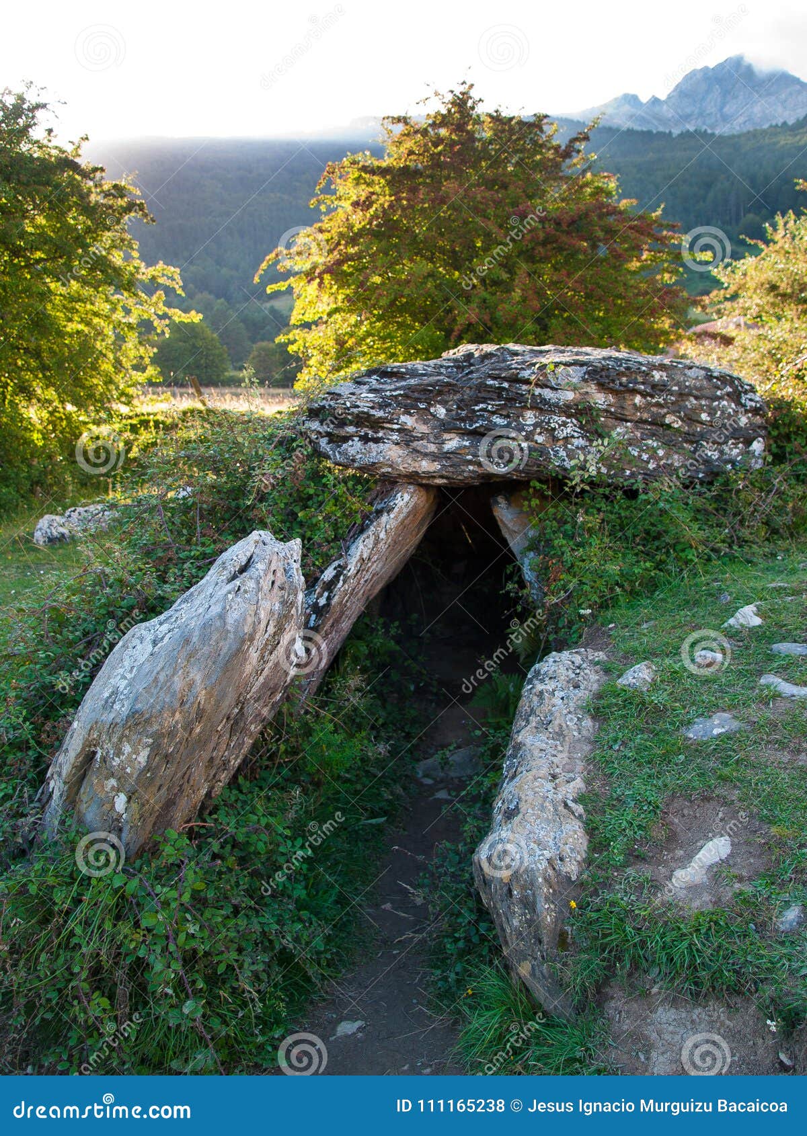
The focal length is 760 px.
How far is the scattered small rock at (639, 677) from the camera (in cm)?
530.1
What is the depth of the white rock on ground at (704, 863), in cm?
388.5
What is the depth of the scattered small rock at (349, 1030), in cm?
445.7
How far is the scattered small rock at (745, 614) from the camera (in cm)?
575.8
